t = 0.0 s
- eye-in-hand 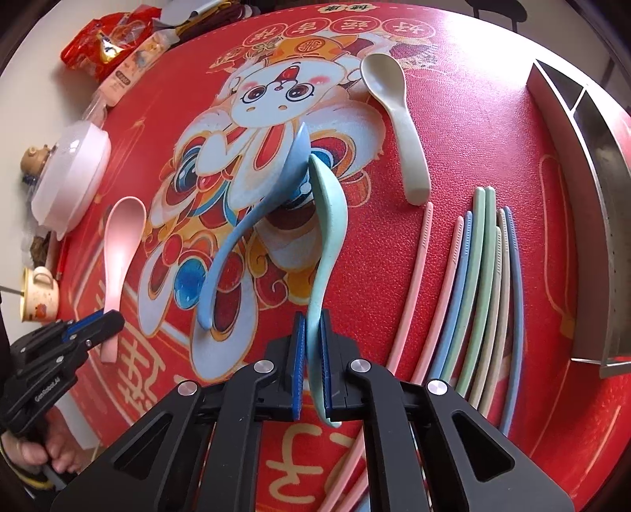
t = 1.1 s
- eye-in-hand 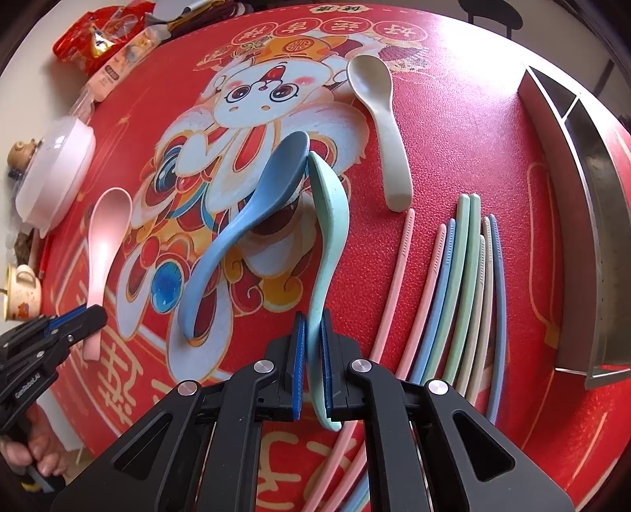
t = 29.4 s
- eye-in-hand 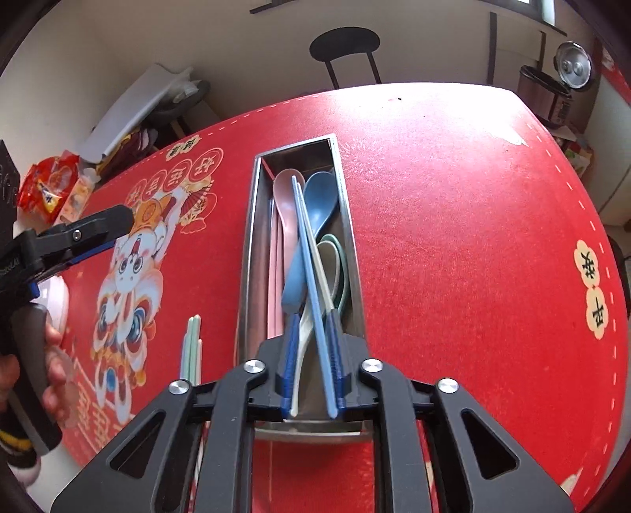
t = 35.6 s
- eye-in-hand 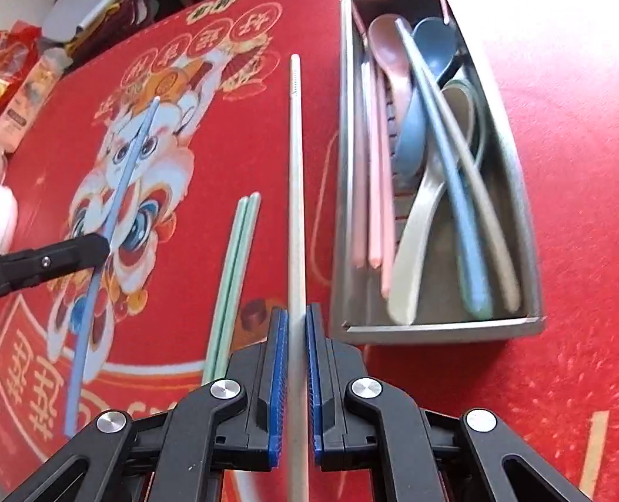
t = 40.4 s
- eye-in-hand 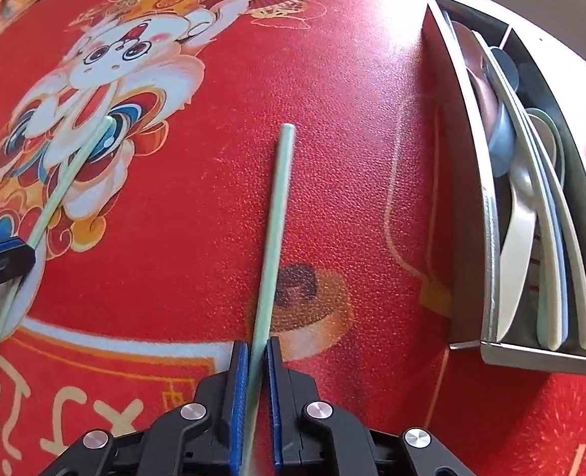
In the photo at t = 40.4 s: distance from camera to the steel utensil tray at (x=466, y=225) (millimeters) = 129
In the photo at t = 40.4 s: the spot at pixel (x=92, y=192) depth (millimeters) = 156
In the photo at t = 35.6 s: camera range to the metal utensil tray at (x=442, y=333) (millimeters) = 144
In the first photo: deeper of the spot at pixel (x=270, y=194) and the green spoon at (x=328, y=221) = spot at pixel (x=270, y=194)
